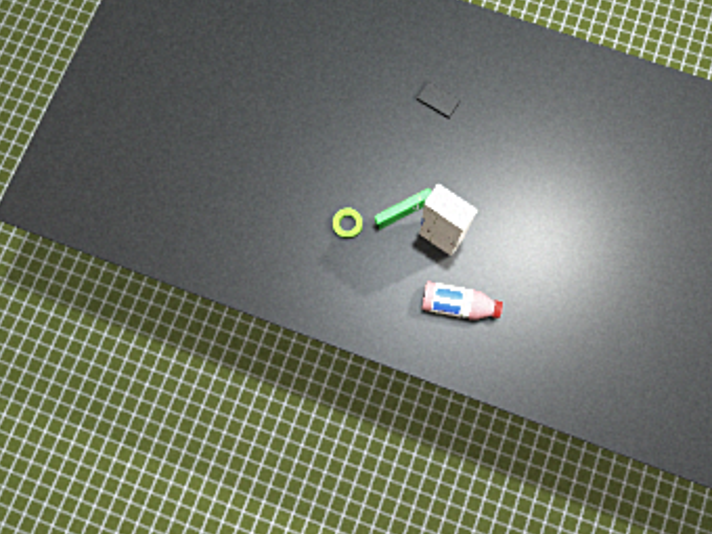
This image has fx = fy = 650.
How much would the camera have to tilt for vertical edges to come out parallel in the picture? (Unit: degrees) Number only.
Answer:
80
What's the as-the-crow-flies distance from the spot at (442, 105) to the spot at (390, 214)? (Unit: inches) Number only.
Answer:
9.8
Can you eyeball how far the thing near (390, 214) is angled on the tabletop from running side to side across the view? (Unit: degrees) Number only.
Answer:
27
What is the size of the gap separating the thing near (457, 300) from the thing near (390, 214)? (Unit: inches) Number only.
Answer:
5.0
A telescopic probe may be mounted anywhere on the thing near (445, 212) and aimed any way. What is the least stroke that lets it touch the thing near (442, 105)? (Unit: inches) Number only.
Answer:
7.8
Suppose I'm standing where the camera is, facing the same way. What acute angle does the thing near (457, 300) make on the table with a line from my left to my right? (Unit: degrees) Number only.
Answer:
11
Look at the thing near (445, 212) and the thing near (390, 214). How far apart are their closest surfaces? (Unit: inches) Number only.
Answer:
1.0
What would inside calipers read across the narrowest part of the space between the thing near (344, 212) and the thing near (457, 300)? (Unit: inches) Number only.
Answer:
6.1
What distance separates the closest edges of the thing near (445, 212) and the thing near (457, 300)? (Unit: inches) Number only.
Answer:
2.3
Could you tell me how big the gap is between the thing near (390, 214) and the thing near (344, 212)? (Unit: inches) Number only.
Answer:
0.9
